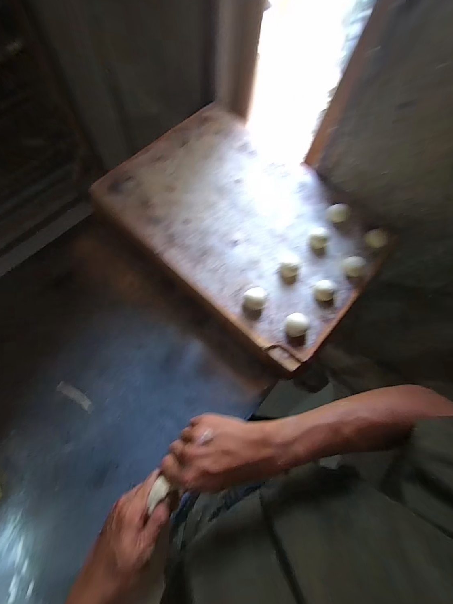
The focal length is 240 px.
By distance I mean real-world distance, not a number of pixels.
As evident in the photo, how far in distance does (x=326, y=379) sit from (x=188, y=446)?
4.254 ft

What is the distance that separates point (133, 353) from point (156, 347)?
2.05 inches

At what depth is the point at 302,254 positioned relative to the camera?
538mm

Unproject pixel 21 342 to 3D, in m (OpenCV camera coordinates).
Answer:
(-0.519, 0.101, 0.611)

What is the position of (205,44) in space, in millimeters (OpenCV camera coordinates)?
(-50, -630, 577)

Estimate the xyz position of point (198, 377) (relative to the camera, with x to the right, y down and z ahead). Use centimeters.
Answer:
(-6.3, 16.5, 53.7)

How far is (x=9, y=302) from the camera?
60.6cm

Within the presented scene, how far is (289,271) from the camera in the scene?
52.1cm

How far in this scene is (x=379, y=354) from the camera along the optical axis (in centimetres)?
102.0

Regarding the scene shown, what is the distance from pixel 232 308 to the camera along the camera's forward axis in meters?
0.496

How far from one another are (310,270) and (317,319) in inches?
4.30

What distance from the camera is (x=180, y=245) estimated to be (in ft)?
1.737

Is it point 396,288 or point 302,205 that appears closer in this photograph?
point 302,205

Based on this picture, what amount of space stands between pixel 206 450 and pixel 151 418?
0.253 metres

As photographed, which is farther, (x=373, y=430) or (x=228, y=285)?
(x=228, y=285)

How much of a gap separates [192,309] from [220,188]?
0.301 m

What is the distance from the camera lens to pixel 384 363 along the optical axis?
101.9cm

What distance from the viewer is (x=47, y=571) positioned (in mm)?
418

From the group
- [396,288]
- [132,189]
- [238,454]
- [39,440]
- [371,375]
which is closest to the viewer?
[238,454]

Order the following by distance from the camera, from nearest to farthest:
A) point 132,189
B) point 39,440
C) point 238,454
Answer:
point 238,454 < point 39,440 < point 132,189

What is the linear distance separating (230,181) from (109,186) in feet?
0.943

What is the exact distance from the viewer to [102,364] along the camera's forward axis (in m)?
0.518

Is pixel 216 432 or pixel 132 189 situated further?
pixel 132 189
